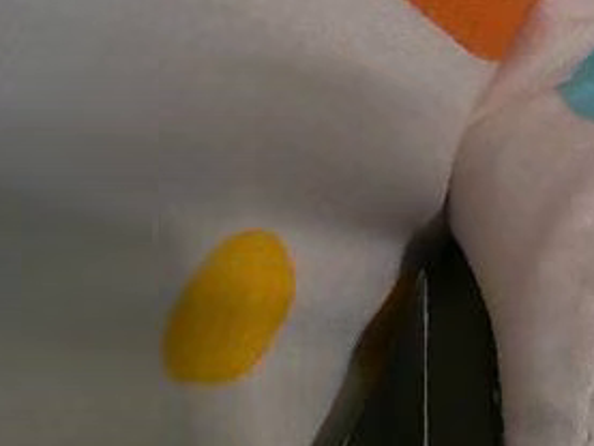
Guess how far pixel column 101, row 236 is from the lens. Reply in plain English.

The distance between the lens and pixel column 101, row 236 is 72mm.

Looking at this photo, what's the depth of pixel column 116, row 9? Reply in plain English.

The camera sees pixel column 116, row 9 at a depth of 65mm.

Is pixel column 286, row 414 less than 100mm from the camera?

yes

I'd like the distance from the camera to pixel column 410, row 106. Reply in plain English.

Measured from the camera, pixel column 410, row 106 is 80mm away.

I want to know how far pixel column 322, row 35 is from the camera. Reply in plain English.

Along the camera's viewing axis, pixel column 322, row 35 is 74mm out.

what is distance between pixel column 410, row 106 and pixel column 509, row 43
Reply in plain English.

Measured in 3D, the distance from pixel column 410, row 106 to pixel column 509, row 43 is 13mm.

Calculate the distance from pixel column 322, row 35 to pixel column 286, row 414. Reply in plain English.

The straight-line distance between pixel column 322, row 35 and pixel column 286, row 414 is 33mm.

